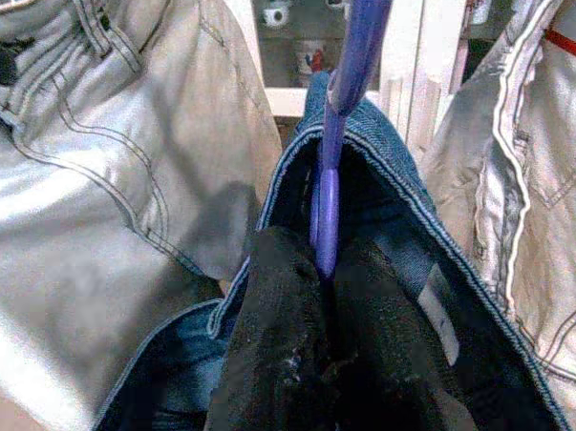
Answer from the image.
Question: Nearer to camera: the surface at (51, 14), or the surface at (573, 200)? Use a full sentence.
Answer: Of the surface at (51, 14) and the surface at (573, 200), the camera is closer to the surface at (51, 14).

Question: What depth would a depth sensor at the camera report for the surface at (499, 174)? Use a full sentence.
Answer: Relative to the camera, the surface at (499, 174) sits at a depth of 26.2 centimeters.

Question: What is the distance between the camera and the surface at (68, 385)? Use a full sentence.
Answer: Seen from the camera, the surface at (68, 385) lies at a depth of 20.4 centimeters.

